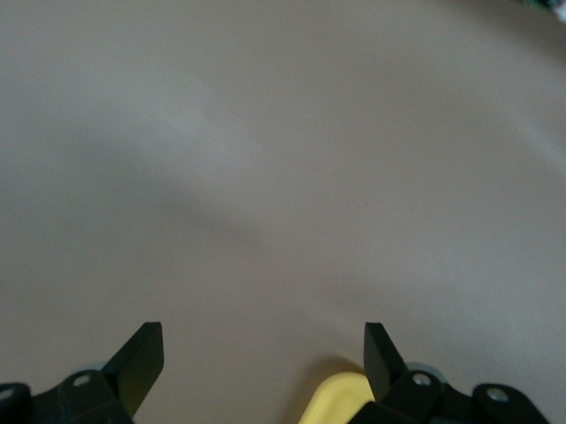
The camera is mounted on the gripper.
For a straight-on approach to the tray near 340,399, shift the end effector 7 centimeters to the right and 15 centimeters down.
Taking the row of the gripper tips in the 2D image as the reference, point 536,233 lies above it.
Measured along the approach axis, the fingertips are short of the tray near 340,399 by 18 centimeters.
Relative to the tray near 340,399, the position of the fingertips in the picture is higher.
